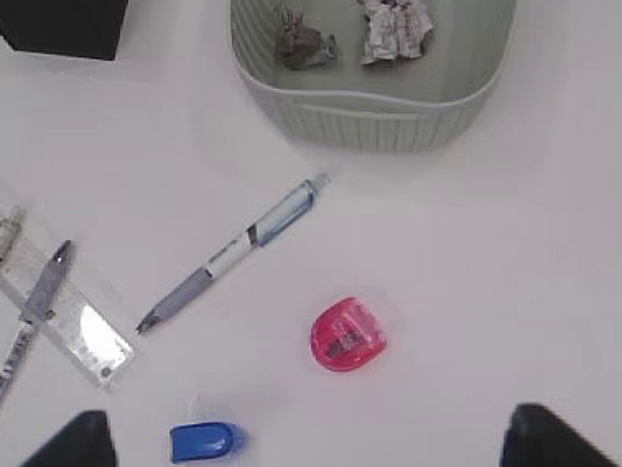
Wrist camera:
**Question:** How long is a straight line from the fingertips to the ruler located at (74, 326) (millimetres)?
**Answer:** 396

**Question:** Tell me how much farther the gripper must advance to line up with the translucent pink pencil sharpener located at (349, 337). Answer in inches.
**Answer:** 11.9

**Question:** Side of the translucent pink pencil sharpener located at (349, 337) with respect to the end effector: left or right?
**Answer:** right

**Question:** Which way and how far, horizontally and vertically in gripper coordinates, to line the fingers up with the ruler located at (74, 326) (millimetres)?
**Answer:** 132 to the left, 166 down

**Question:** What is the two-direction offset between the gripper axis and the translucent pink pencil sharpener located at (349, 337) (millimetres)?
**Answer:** 32 to the right, 158 down

